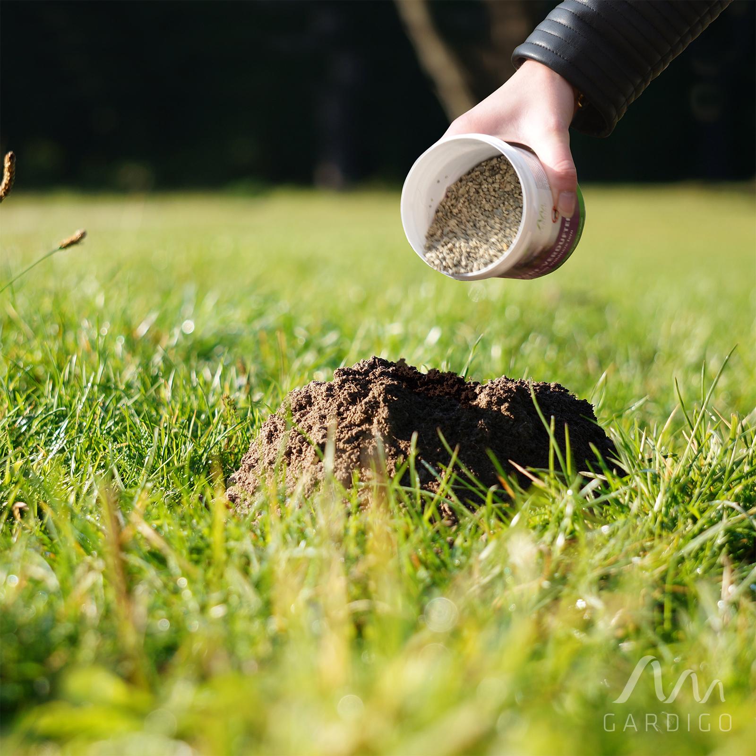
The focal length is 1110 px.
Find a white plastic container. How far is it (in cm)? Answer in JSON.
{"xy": [537, 206], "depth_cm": 70.3}
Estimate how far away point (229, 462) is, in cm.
70.5
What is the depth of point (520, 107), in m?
0.75
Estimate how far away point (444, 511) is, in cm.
63.2
